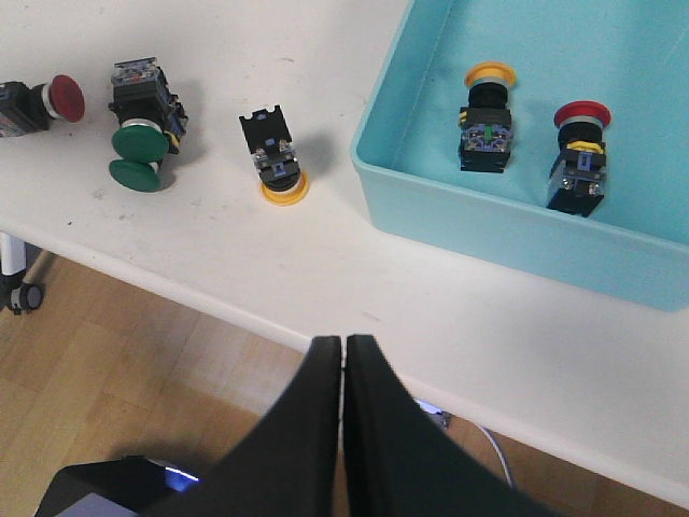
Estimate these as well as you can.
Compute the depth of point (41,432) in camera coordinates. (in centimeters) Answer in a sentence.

In this image, the depth of point (41,432) is roughly 106.9 centimeters.

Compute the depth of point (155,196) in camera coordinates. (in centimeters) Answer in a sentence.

In this image, the depth of point (155,196) is roughly 42.1 centimeters.

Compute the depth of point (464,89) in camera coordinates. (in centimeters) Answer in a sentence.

In this image, the depth of point (464,89) is roughly 44.1 centimeters.

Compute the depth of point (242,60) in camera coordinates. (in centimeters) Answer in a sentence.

In this image, the depth of point (242,60) is roughly 47.5 centimeters.

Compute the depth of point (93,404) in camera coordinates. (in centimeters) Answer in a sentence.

In this image, the depth of point (93,404) is roughly 108.3 centimeters.

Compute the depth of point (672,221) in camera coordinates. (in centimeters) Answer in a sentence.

In this image, the depth of point (672,221) is roughly 38.7 centimeters.

